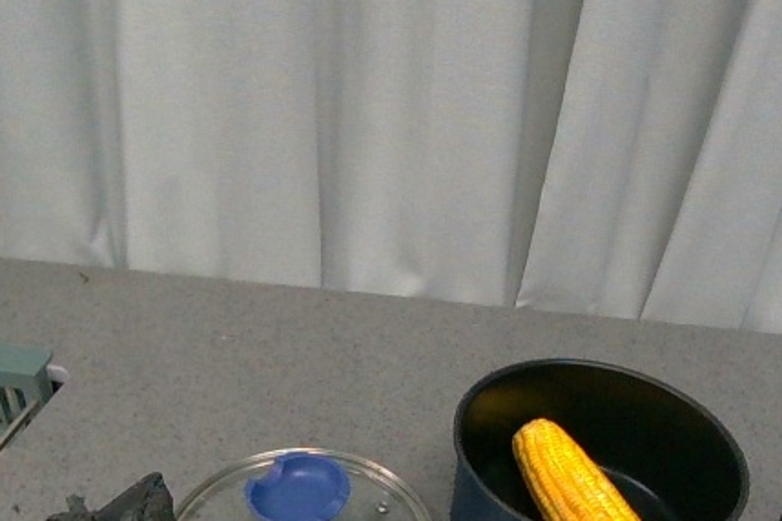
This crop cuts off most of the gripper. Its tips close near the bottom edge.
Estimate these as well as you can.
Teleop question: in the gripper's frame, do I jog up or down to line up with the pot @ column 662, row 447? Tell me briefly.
Move down.
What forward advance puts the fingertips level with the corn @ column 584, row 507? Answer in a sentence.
Looking down the gripper's axis, the fingertips are behind the corn @ column 584, row 507 by 24.1 centimeters.
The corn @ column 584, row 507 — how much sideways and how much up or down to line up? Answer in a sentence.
Before approaching the corn @ column 584, row 507, the arm must first move 9.3 centimeters right and 20.9 centimeters down.
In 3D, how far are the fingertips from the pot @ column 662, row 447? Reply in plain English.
Distance from the fingertips to the pot @ column 662, row 447: 41.5 centimeters.
